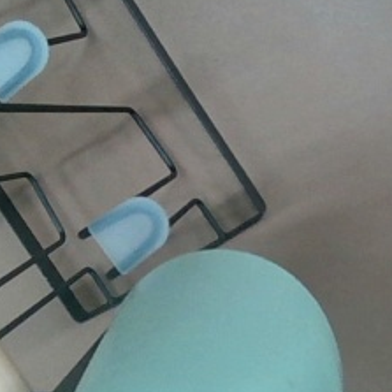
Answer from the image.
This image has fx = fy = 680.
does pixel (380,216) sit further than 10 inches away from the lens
Yes
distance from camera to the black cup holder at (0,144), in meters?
0.40 meters
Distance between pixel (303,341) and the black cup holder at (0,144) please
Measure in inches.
11 inches
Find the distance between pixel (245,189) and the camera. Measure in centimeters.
37 centimeters
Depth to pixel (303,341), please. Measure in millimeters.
159 millimeters
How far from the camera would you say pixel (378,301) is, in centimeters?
37 centimeters
